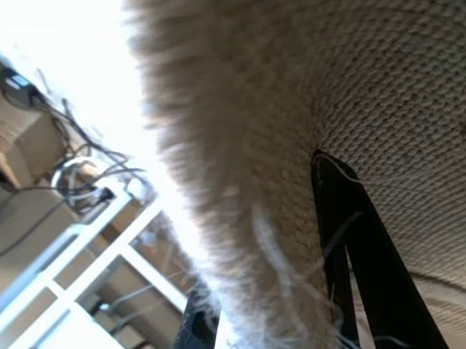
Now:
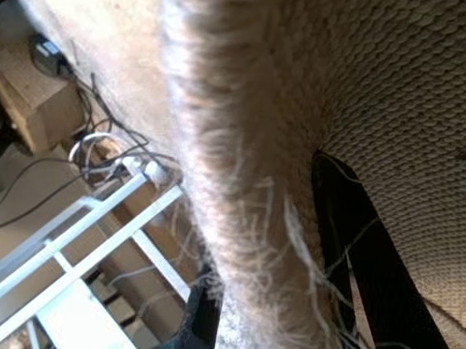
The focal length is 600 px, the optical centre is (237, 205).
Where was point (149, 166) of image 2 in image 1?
[131, 184]
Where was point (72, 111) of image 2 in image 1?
[50, 141]
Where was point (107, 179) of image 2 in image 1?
[93, 204]
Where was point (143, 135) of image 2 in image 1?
[122, 153]
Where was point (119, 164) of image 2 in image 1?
[102, 187]
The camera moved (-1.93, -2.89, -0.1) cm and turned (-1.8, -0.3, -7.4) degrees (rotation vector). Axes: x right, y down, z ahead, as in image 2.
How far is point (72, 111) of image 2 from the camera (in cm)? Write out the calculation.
Match in image 1: (50, 141)
Lens distortion: small
Corrected for the turn = (50, 141) rotated by (1.8, 0.3, 7.4) degrees = (64, 99)
Disparity in y = 99 - 111 = -12 px
Pixels from centre = 99 - 205 = -106 px
Depth = (focal length · move down - pixels from centre · move ahead) / disparity = (600 · (-2.89) - (-106) · (-0.1)) / (-12) = (-1734 - 10.6) / (-12) = -1744.6 / (-12) = 145.4 cm
